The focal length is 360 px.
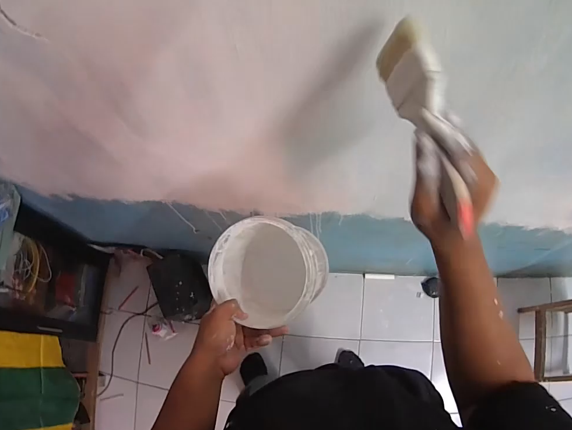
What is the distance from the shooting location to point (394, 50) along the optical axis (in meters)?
0.29

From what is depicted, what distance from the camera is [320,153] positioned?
1.876 ft

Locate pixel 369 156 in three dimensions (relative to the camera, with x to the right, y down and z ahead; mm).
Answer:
(133, -93, 559)

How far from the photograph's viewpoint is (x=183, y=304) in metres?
1.16

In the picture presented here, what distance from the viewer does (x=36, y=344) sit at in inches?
34.06

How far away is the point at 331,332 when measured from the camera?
4.241 feet

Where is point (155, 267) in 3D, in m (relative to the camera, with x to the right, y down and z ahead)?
(-0.468, 0.187, 1.226)

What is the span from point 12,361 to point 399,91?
115.4cm

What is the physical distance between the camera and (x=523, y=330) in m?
1.12

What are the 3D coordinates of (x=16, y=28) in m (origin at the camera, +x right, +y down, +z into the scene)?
(-0.322, -0.224, 0.294)

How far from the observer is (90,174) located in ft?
2.30

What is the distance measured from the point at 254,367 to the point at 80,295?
74.7cm

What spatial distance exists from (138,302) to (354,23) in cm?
137.9

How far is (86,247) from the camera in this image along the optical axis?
1.27 metres

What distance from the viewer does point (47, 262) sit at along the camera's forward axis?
1.01 m
